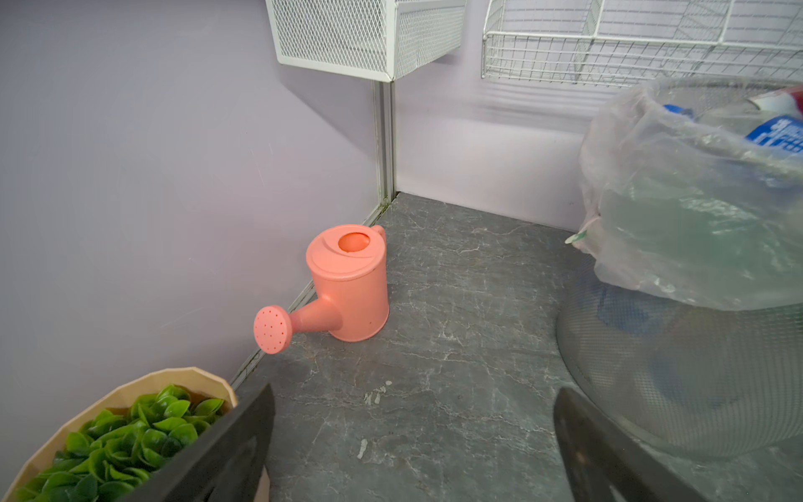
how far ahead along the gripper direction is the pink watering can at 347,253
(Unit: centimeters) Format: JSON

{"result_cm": 23.6}

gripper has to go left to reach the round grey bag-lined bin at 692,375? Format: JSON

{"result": false}

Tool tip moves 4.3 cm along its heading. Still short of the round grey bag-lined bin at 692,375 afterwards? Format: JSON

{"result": true}

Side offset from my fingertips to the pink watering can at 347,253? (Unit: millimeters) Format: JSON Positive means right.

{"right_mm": -69}

